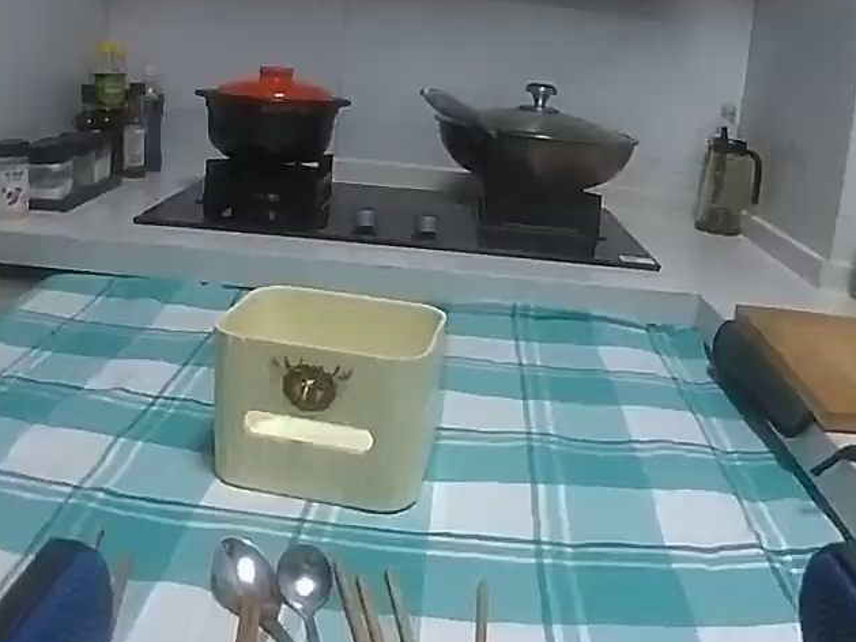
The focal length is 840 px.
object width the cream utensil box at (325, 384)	16 cm
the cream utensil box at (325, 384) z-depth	58 cm
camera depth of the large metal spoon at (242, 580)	48 cm
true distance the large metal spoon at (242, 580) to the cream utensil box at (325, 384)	15 cm
